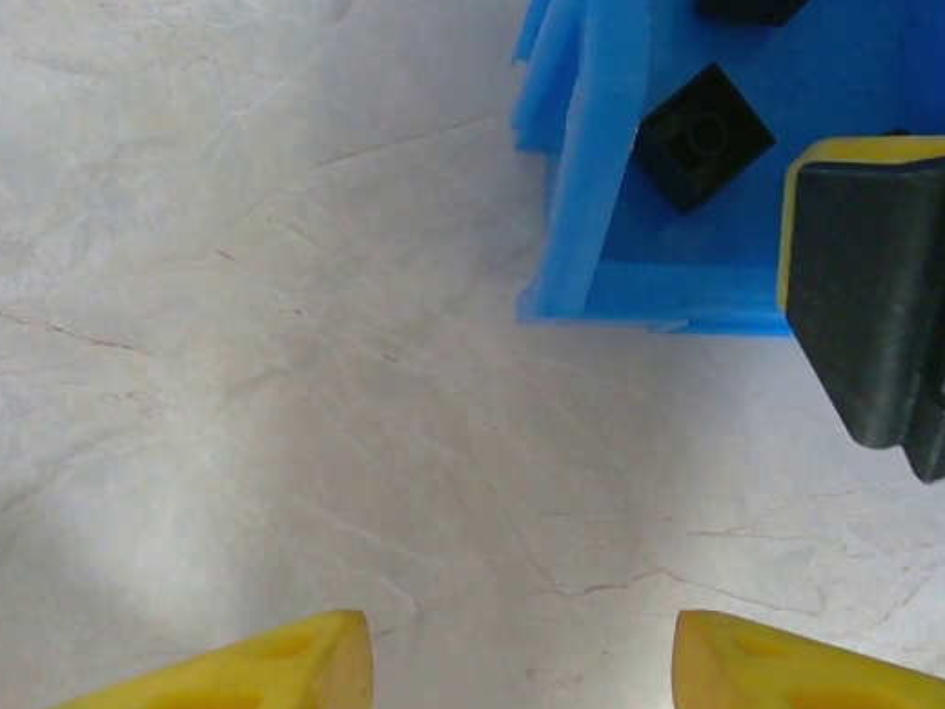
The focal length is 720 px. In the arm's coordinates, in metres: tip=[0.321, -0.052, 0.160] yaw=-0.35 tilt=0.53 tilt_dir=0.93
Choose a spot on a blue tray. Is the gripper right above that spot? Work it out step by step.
Blue tray: at (913, 26)
Where the gripper would land: (447, 512)
Error right in the picture ~ 0.161 m
Error up in the picture ~ 0.164 m
Picture right, in the arm's axes = (cos(yaw), sin(yaw)) = (cos(-0.35), sin(-0.35)) = (0.939, -0.343)
Picture up, in the arm's axes = (-sin(yaw), cos(yaw)) = (0.343, 0.939)
Move = error right * picture right + error up * picture up = 0.161 * (0.939, -0.343) + 0.164 * (0.343, 0.939) = (0.207, 0.099) m
New position = tip + move = (0.321, -0.052) + (0.207, 0.099) = (0.528, 0.047) m
Length of the move = sqrt(0.207**2 + 0.099**2) = 0.229 m
Lined up (within 0.02 m)? 0.229 >= 0.02, so no
